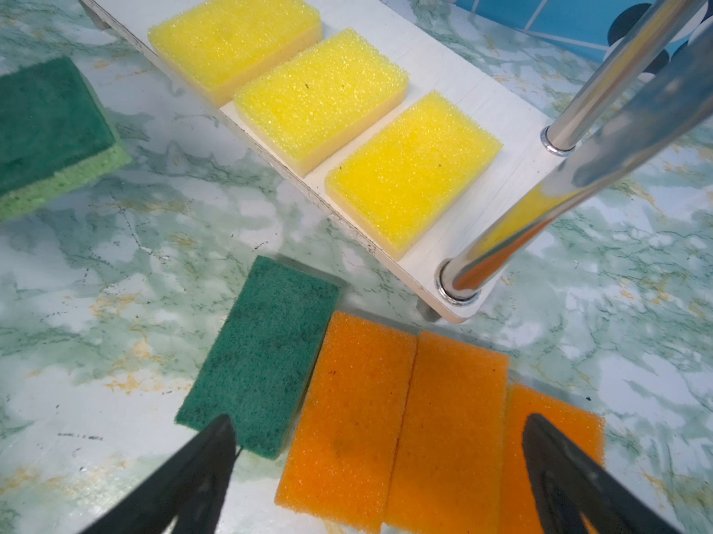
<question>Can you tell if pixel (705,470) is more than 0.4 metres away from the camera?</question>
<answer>no</answer>
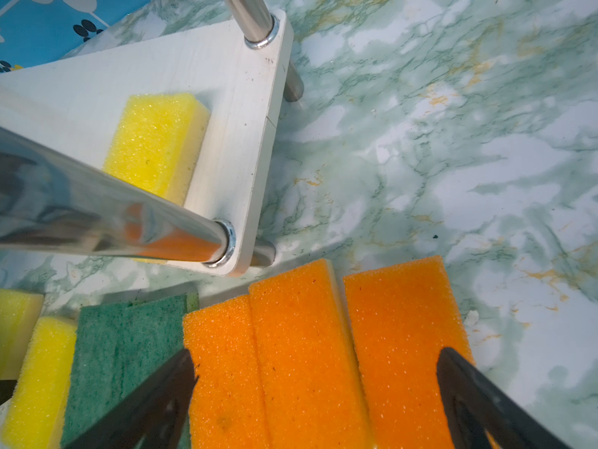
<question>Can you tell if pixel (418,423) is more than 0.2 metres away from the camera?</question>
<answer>no</answer>
